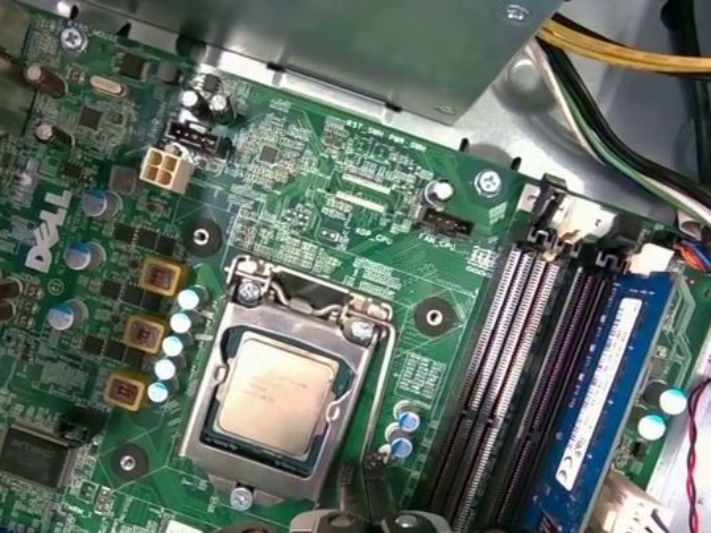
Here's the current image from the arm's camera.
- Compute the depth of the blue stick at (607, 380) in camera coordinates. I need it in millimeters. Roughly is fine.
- Relative to the camera, the blue stick at (607, 380) sits at a depth of 140 millimetres.
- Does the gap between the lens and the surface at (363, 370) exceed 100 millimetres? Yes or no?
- Yes.
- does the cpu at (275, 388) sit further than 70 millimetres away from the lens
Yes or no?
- Yes.
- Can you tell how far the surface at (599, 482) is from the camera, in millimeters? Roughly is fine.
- The camera's distance to the surface at (599, 482) comes out to 129 millimetres.
